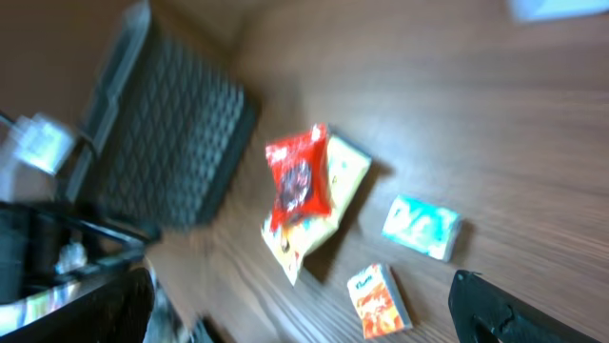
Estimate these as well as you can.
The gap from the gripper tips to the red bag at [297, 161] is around 38.1 centimetres.
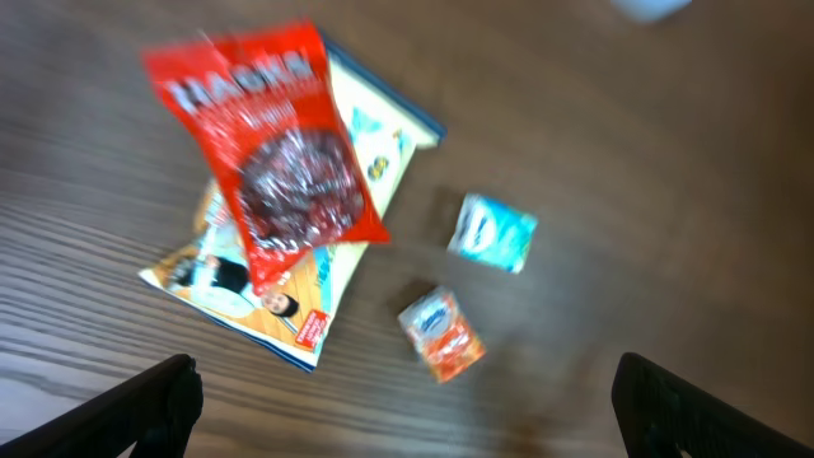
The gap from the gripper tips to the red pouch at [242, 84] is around 22.7 centimetres.
